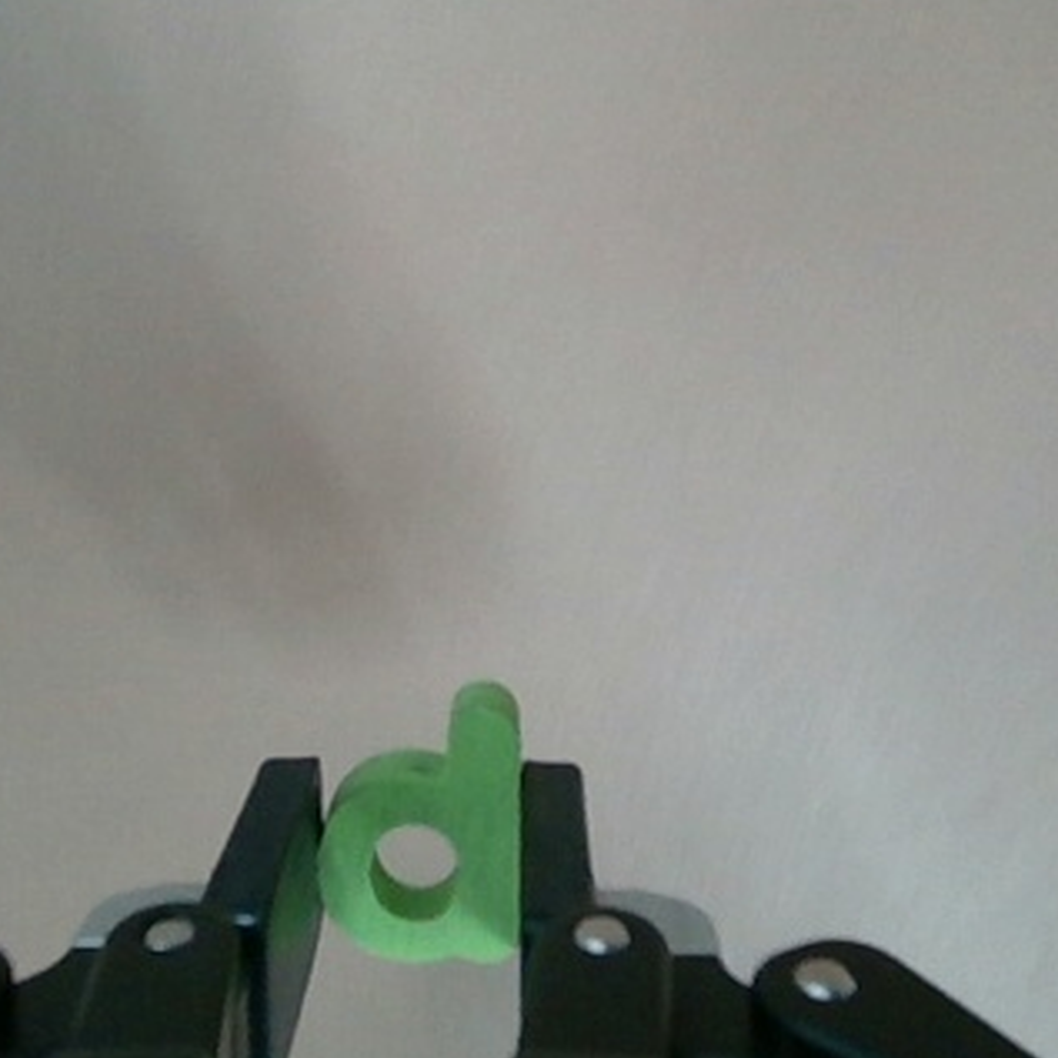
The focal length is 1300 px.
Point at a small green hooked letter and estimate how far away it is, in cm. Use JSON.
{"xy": [462, 792], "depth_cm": 14.8}
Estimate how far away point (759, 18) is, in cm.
21.5
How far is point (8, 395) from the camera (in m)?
0.211
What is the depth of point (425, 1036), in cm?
22.5
